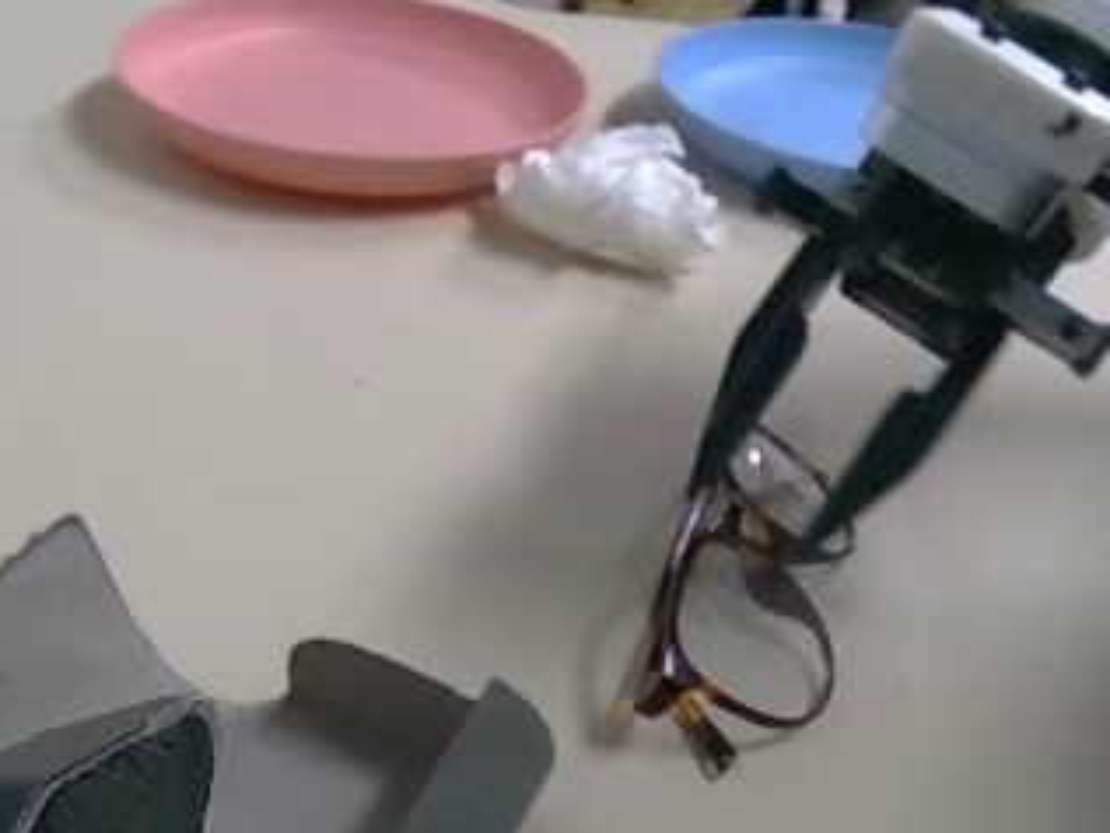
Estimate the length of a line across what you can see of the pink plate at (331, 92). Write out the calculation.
Real size ≈ 18.2 cm
Edge pixels: (118, 71), (575, 116)
Size in the image = √((575 - 118)² + (116 - 71)²) = 459 px
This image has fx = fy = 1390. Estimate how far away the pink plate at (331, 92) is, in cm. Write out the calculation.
Depth = focal length · real size / size in the image = 1390 · 18.2 / 459 = 55.1 cm
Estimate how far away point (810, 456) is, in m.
0.397
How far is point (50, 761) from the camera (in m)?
0.081
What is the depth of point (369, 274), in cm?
46.7
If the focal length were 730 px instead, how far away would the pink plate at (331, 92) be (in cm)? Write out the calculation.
Depth = focal length · real size / size in the image = 730 · 18.2 / 459 = 28.9 cm
